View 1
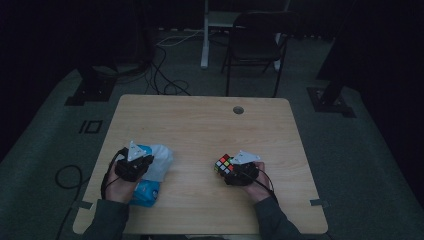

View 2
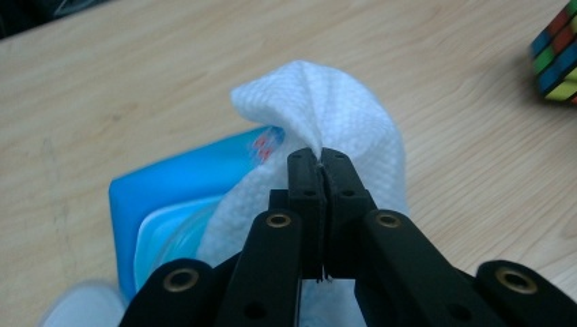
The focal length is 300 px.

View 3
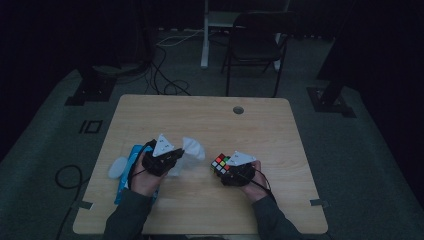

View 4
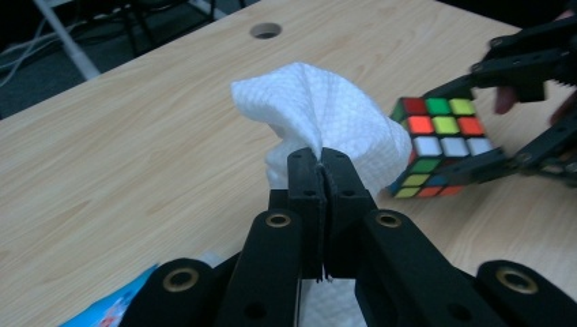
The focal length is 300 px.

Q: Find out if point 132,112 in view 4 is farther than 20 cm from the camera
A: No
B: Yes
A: B
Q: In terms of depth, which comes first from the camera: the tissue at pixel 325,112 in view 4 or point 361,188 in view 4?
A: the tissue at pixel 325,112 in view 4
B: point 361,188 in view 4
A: B
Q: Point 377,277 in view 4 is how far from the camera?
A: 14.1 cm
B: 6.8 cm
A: B
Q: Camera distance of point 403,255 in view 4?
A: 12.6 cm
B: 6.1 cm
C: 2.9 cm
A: B
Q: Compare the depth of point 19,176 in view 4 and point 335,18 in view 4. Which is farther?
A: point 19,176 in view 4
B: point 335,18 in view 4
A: B
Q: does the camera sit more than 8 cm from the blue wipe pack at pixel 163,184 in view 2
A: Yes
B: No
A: A
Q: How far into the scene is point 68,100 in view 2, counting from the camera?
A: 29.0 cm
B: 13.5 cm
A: A
